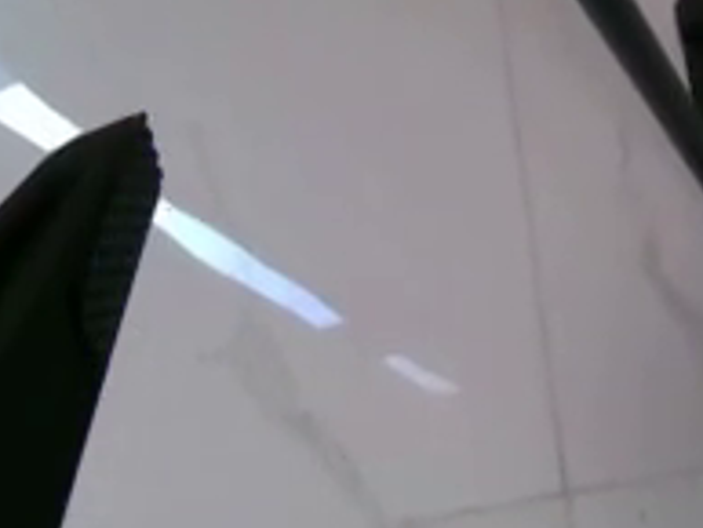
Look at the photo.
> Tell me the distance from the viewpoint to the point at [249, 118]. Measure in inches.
44 inches
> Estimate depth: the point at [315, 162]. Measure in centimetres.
105 centimetres
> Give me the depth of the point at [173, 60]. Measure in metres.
1.18 metres
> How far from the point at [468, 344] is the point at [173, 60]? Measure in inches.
18 inches
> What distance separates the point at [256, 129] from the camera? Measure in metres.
1.10 metres
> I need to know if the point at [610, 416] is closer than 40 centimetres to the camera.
No
